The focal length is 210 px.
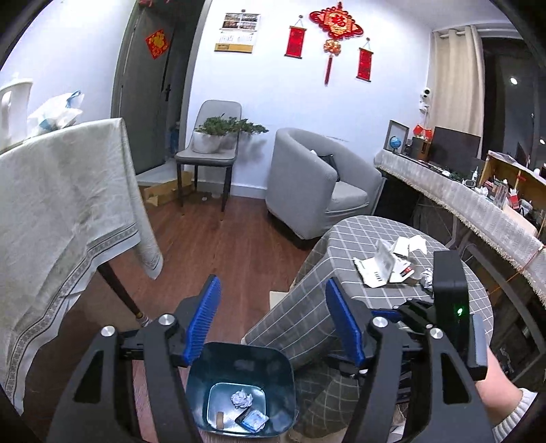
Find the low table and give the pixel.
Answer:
[369, 300]

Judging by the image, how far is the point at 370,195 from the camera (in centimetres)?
140.9

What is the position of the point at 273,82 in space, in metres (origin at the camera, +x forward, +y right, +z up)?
(1.402, 0.021, 1.147)

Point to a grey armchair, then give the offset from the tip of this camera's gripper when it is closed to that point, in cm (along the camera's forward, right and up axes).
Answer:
(317, 184), offset (91.7, 24.0, 24.7)

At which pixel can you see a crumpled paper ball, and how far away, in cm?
(241, 398), 47.0 cm

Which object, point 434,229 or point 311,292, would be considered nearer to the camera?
point 311,292

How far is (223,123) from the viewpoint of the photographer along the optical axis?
1.217 m

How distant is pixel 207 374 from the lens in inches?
18.75

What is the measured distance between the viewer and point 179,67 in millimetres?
1946

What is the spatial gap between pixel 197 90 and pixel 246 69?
440mm

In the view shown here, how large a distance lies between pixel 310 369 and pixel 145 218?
0.567 m

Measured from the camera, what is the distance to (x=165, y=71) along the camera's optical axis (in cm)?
176.9

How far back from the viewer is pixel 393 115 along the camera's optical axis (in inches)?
59.33

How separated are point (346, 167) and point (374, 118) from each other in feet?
2.033

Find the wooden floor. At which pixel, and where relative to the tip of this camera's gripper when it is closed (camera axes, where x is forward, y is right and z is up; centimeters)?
(222, 259), offset (96.7, -26.3, -14.7)

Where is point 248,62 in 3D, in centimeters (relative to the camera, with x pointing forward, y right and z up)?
(130.4, -18.2, 131.0)

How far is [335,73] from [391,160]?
884mm

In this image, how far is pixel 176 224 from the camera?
1305 mm

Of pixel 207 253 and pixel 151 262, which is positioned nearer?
pixel 151 262

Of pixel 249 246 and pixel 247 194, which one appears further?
pixel 247 194

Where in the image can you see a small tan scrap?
[220, 420]

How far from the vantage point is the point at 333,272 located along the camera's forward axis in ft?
1.119

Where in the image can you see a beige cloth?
(58, 211)
